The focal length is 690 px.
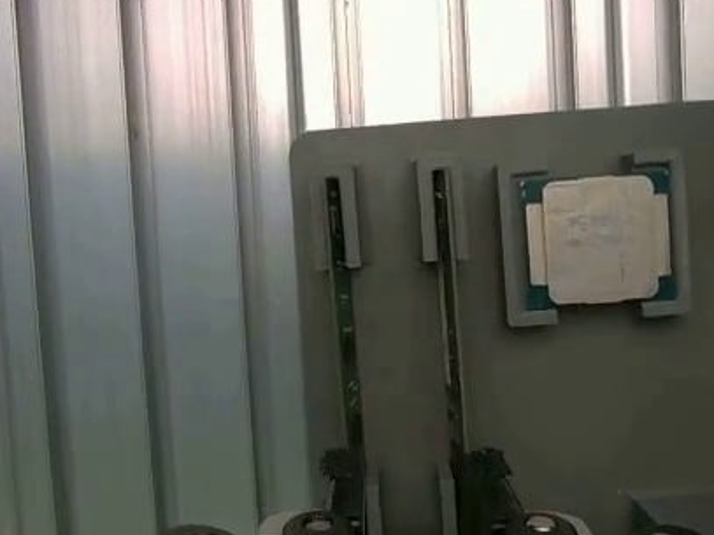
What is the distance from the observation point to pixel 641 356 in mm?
247

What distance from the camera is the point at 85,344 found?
0.27 m

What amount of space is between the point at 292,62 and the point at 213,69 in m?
0.03

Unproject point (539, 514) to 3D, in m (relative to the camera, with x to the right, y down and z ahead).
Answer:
(0.029, 0.040, 0.110)

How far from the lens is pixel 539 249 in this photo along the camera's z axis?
0.772 ft

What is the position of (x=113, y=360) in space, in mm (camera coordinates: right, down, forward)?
(-92, 35, 265)

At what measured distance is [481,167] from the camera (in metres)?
0.25

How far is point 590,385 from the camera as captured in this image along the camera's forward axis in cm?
24.8

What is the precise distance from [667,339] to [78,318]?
219 millimetres

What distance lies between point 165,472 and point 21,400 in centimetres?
6.2

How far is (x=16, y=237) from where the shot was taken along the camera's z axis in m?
0.26

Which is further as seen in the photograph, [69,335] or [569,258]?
[69,335]

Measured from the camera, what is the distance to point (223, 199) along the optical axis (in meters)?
0.26

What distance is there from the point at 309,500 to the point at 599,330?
0.12 m

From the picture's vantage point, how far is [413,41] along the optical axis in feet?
0.83

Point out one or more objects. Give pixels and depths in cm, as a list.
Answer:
- square silver CPU (599, 237): 23.3 cm
